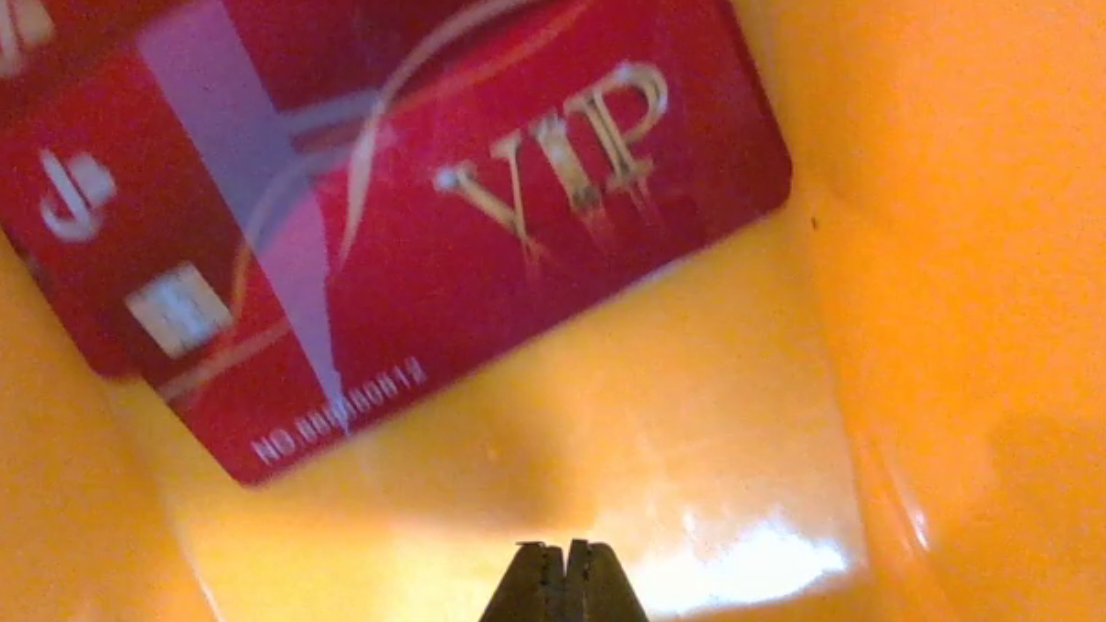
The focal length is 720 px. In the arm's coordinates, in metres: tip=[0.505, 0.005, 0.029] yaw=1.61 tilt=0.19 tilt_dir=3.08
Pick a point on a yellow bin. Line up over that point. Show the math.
Yellow bin: at (967, 260)
Where the gripper would land: (562, 515)
Gap right in the image ~ 0.044 m
Gap up in the image ~ 0.045 m
Image right, in the arm's axes = (cos(yaw), sin(yaw)) = (cos(1.61), sin(1.61)) = (-0.039, 0.999)
Image up, in the arm's axes = (-sin(yaw), cos(yaw)) = (-0.999, -0.039)
Move = gap right * image right + gap up * image up = 0.044 * (-0.039, 0.999) + 0.045 * (-0.999, -0.039) = (-0.047, 0.042) m
Goal = tip + move = (0.505, 0.005) + (-0.047, 0.042) = (0.458, 0.047) m
Length of the move = sqrt((-0.047)**2 + 0.042**2) = 0.063 m
Lined up before the move (within 0.02 m)? 0.063 >= 0.02, so no
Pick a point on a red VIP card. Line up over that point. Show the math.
Red VIP card: at (474, 205)
Where the gripper would land: (562, 515)
Gap right in the image ~ -0.012 m
Gap up in the image ~ 0.049 m
Image right, in the arm's axes = (cos(yaw), sin(yaw)) = (cos(1.61), sin(1.61)) = (-0.039, 0.999)
Image up, in the arm's axes = (-sin(yaw), cos(yaw)) = (-0.999, -0.039)
Move = gap right * image right + gap up * image up = -0.012 * (-0.039, 0.999) + 0.049 * (-0.999, -0.039) = (-0.048, -0.014) m
Goal = tip + move = (0.505, 0.005) + (-0.048, -0.014) = (0.457, -0.009) m
Length of the move = sqrt((-0.048)**2 + (-0.014)**2) = 0.050 m
Lined up before the move (within 0.02 m)? 0.050 >= 0.02, so no
